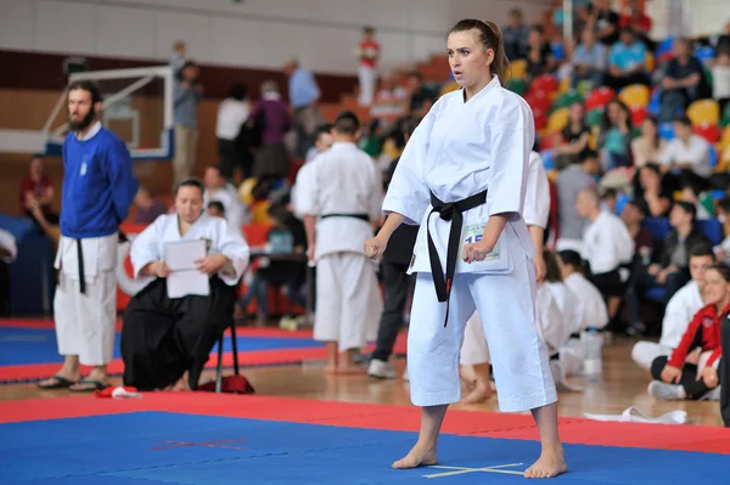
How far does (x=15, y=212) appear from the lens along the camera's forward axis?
16844mm

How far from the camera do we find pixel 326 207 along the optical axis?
824 centimetres

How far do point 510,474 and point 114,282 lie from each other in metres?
3.85

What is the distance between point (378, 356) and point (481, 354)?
5.29 ft

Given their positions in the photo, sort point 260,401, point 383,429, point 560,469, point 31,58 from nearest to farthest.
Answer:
point 560,469 < point 383,429 < point 260,401 < point 31,58

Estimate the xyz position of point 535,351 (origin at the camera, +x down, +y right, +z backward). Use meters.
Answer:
(0.37, 0.58, -3.99)

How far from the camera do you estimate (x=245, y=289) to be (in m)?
14.2

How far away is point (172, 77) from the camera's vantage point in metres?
16.0

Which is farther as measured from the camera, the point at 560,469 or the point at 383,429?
the point at 383,429

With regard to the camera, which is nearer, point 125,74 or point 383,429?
point 383,429

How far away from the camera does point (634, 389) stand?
7.16m

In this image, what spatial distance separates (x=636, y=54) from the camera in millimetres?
15633

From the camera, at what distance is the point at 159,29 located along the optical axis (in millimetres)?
18234

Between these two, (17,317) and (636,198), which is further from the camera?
(17,317)

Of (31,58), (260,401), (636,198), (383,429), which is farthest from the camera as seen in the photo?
(31,58)

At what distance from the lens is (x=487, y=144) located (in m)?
4.03

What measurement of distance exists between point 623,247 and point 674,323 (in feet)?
12.8

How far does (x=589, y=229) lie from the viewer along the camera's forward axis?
11211mm

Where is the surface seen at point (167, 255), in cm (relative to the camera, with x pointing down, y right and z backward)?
(8, -114, -679)

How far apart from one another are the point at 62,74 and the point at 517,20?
6802 mm

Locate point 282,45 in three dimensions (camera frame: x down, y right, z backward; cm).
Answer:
(-330, -138, -1966)

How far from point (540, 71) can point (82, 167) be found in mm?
10950

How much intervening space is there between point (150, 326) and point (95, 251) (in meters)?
0.60
